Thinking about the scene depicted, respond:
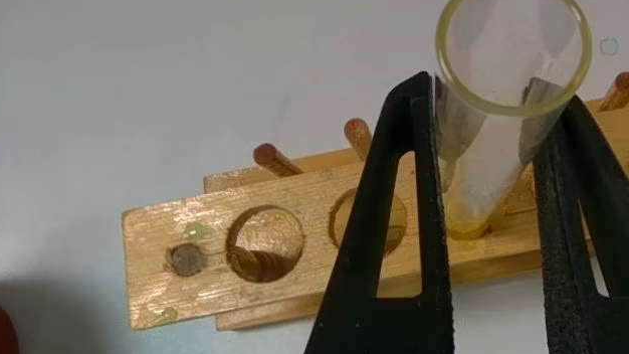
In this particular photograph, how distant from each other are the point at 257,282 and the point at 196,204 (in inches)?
1.17

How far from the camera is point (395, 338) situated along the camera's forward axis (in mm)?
79

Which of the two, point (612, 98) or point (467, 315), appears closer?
point (612, 98)

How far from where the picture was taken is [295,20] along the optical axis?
314 mm

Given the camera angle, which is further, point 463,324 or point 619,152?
point 463,324

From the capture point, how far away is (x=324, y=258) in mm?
190

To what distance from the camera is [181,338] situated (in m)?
0.288

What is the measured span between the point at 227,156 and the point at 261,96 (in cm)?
3.2

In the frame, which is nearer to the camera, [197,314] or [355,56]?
[197,314]

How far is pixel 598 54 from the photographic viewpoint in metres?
0.273

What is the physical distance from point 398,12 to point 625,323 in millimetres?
248

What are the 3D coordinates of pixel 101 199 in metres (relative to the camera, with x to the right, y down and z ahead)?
(-0.093, 0.009, 0.313)

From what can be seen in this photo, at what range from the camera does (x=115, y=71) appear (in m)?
0.329

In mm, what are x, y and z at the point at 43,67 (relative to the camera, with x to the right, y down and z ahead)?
(-129, -54, 339)

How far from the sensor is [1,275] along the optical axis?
1.032 ft

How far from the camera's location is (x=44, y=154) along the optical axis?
1.069 feet

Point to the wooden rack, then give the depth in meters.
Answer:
(295, 246), 0.198 meters

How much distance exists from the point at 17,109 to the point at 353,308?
295 millimetres
